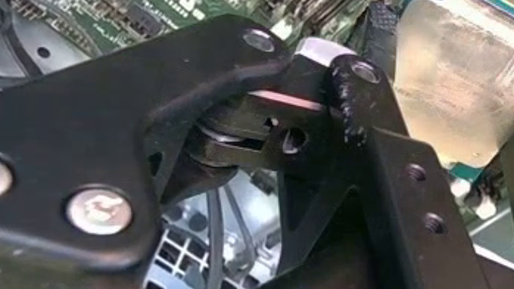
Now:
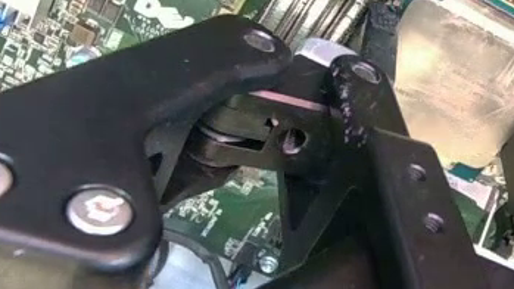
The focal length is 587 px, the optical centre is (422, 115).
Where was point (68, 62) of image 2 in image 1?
out of view
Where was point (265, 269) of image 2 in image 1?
hidden
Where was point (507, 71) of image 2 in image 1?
moved
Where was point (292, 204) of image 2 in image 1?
on the gripper
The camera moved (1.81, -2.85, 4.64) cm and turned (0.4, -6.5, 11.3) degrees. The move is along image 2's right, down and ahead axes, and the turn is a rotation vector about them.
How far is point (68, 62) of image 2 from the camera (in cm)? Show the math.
Same point in image 1: out of view, so can't triangulate
Depth ≈ 19.9 cm
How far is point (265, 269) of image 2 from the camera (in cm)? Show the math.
Same point in image 1: hidden, so can't triangulate
Depth ≈ 25.6 cm
